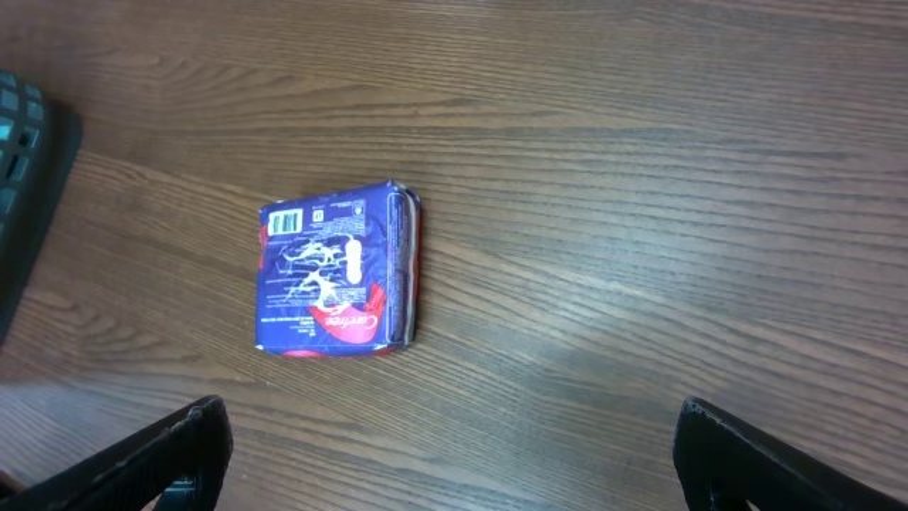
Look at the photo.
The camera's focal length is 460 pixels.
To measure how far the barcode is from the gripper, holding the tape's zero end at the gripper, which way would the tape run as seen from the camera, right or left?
left

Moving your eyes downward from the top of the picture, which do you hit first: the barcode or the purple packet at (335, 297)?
the barcode

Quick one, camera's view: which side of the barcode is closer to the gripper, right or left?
right

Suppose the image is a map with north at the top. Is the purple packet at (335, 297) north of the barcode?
no

